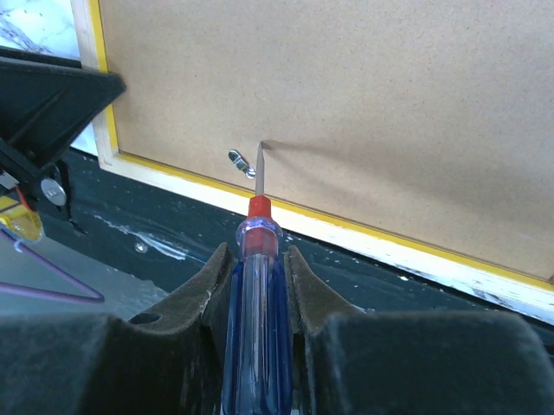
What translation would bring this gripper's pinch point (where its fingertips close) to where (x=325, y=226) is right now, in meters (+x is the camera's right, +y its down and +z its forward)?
(0.036, -0.009, 0.078)

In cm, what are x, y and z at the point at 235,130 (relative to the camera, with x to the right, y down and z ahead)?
(-2.9, -5.2, 22.2)

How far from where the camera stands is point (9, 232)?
1.323 ft

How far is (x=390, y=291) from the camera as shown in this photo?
253 millimetres

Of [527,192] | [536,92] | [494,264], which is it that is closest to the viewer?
[536,92]

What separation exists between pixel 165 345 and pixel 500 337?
38 millimetres

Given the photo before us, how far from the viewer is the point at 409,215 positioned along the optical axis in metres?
0.208

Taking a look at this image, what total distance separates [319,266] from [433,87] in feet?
0.493

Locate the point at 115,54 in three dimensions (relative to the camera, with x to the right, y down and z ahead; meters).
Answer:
(-0.111, -0.105, 0.227)

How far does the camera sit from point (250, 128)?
0.217 m

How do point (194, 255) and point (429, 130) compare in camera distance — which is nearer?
point (429, 130)

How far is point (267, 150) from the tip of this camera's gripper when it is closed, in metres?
0.092

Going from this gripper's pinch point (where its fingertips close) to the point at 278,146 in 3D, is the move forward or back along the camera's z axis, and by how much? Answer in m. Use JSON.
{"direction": "forward", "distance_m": 0.067}

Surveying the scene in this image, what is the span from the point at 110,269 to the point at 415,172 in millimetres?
325

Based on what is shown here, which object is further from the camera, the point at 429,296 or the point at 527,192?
the point at 429,296

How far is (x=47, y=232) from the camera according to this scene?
0.376 meters

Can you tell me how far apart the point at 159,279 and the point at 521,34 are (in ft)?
1.098

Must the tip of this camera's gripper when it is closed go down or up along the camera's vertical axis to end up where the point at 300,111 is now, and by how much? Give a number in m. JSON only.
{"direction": "up", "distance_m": 0.078}

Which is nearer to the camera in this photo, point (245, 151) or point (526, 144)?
point (526, 144)

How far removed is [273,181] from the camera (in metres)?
0.231

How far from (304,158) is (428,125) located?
73 mm

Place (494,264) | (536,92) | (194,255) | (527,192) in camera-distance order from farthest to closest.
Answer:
(194,255) → (494,264) → (527,192) → (536,92)

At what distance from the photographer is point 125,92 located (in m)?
0.238

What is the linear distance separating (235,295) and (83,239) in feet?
1.070

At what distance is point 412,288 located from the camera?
24.4cm

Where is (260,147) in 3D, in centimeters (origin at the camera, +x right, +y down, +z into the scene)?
(-1.2, -4.0, 21.5)

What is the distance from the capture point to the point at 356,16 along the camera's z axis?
0.168m
